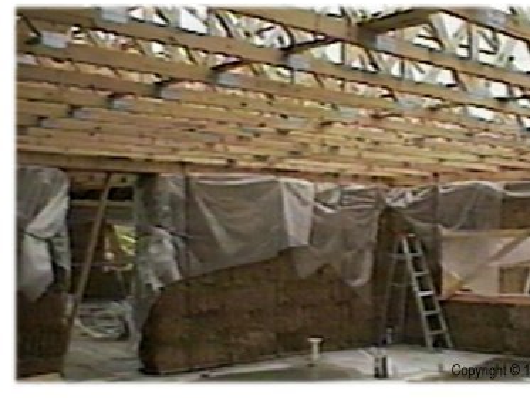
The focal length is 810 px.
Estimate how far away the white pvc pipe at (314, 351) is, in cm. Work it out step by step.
Endpoints: (313, 337), (315, 364)
True size ≈ 28.1 cm
Size in pixels = sqrt((315 - 313)^2 + (364 - 337)^2) = 27 px
Depth = focal length * true size / size in pixels = 810 * 28.1 / 27 = 843.0 cm
